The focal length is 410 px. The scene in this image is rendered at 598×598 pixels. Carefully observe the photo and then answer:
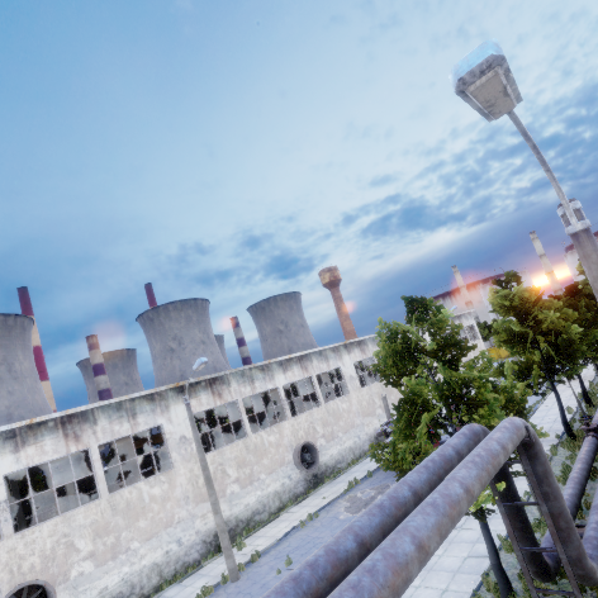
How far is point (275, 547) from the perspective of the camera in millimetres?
20868

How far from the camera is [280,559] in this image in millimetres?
19247

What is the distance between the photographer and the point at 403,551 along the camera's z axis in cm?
529

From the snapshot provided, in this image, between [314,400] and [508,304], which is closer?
[508,304]

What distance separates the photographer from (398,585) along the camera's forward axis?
193 inches

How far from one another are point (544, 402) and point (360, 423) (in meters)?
15.3

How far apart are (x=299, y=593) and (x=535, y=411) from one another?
32.2 meters

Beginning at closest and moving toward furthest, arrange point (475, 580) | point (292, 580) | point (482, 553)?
point (292, 580) < point (475, 580) < point (482, 553)

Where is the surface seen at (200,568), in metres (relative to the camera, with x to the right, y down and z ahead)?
(-5.30, 14.60, 21.20)

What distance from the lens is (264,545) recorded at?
71.3 ft

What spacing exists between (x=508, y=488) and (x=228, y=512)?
61.5 ft

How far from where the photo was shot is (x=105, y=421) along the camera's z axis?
2138cm

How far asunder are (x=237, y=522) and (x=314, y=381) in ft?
41.6

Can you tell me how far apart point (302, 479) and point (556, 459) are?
16.3 m

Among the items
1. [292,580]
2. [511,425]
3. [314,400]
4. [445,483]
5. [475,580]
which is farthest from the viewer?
[314,400]

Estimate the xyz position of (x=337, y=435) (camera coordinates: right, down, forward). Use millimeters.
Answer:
(3204, 11524, 33374)

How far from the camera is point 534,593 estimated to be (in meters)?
9.79

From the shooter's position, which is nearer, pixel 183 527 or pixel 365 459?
pixel 183 527

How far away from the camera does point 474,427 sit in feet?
34.2

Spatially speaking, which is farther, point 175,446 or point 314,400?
point 314,400

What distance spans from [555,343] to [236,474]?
66.3ft

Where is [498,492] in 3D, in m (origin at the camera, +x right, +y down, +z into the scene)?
(5.14, 5.03, 10.28)

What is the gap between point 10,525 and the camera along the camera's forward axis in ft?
56.2
